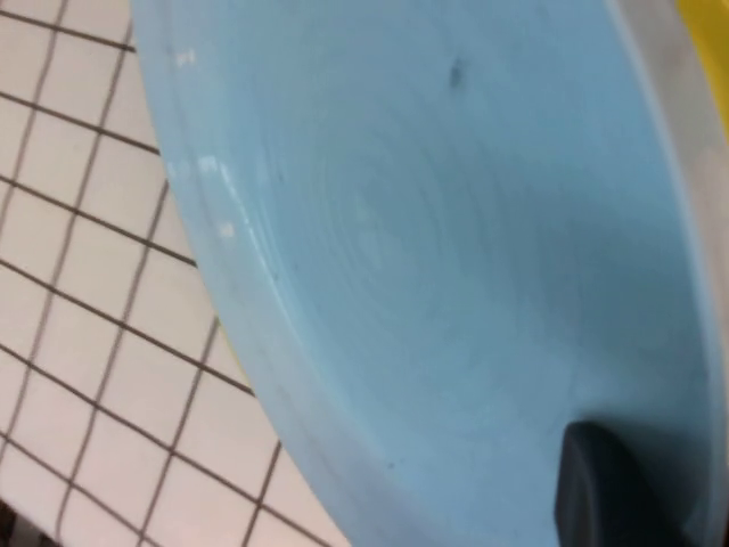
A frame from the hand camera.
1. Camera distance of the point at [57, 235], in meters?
0.35
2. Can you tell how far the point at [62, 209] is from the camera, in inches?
14
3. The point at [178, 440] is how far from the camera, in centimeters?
33
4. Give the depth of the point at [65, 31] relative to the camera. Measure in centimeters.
35
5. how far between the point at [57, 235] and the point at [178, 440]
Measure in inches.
5
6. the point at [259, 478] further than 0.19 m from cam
yep
